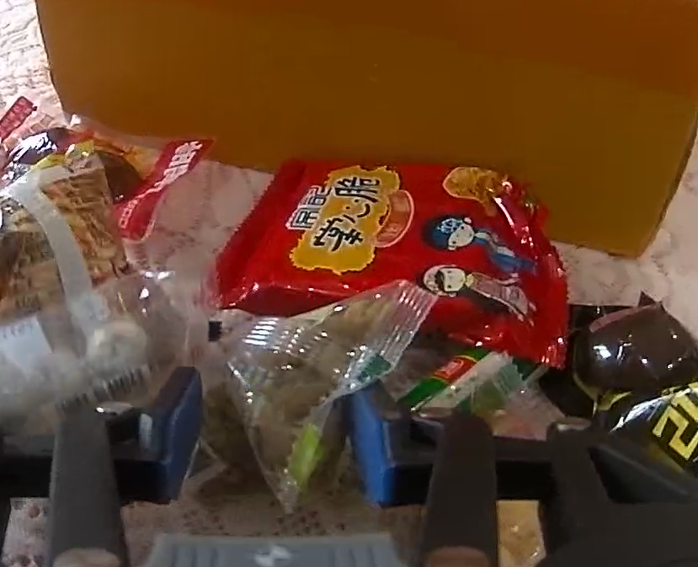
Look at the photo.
Operator: The black-and-yellow wrapper @ <671, 382> to the box @ <368, 54>, how far (meters)? No need to be exact.
Robot: 0.16
Operator: need distance the red packet @ <393, 248> to the point at <21, 112>
[meters] No need to be exact.
Robot: 0.22
Operator: From where this photo was taken, how far away is the point at <124, 124> (meters)? No need to be exact.
Robot: 0.29
Operator: How far is the red packet @ <393, 248> from where the picture was taken (meters)? No need to be exact.
Robot: 0.21
Operator: What's the camera's distance to the black-and-yellow wrapper @ <671, 382> (meters)? No need to be exact.
Robot: 0.18
Operator: Which is farther out, the point at <103, 66> or the box @ <368, 54>?
Robot: point at <103, 66>
Operator: Give me the range from the camera to the point at <382, 151>. [meters] No need to be exact.
Robot: 0.26
Operator: How far is the point at <382, 151> from the point at <124, 124> (meters)? No need to be exact.
Robot: 0.13
